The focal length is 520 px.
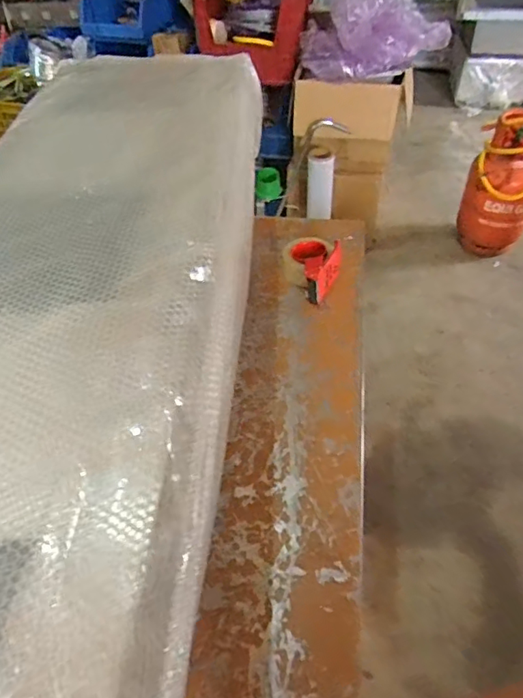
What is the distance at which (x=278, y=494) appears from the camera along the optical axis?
2.754 ft

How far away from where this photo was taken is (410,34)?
2.328 m

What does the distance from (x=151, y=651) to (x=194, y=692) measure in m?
0.301

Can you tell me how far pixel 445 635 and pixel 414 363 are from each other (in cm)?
86.6

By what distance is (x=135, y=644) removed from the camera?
1.349 ft

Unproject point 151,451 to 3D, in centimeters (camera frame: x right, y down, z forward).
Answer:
(-11.1, 10.3, 52.4)

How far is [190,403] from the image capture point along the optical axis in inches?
22.42

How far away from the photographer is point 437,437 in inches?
70.90

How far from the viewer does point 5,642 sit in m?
0.413

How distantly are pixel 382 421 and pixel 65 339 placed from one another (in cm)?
129.8

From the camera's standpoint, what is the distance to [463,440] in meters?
1.770

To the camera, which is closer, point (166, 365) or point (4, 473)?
point (4, 473)

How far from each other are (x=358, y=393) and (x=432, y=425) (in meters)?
0.956

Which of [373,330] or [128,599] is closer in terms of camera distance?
[128,599]

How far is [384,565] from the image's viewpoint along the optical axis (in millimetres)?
1446

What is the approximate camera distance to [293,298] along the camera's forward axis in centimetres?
117.0

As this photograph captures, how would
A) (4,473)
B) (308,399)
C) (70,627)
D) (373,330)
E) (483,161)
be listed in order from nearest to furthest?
(70,627) → (4,473) → (308,399) → (373,330) → (483,161)

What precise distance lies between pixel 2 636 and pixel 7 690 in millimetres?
40

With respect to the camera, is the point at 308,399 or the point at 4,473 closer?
the point at 4,473

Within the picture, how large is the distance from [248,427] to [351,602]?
330 millimetres

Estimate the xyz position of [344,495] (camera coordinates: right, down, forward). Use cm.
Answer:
(13.3, 23.5, 83.6)

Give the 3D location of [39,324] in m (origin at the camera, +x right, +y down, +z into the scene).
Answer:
(-0.279, -0.031, 0.656)

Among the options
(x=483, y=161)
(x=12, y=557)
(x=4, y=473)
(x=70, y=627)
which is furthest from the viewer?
(x=483, y=161)
